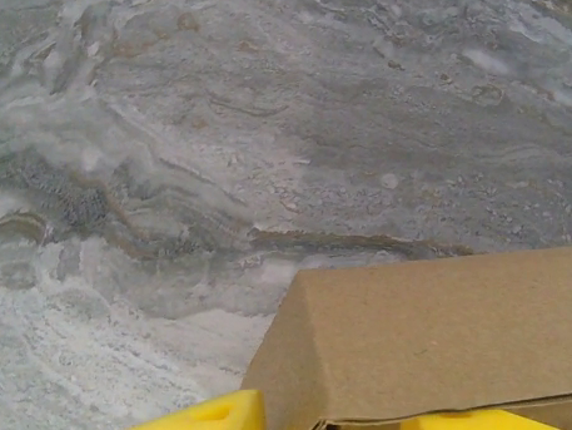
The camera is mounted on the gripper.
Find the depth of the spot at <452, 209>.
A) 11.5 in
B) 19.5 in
A
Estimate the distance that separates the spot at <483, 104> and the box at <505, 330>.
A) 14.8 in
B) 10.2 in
B
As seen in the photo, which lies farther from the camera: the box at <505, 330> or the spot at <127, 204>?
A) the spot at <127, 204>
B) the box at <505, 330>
A
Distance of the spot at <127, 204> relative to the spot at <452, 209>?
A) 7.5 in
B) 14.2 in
A
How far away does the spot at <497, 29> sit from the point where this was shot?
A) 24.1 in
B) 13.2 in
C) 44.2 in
B
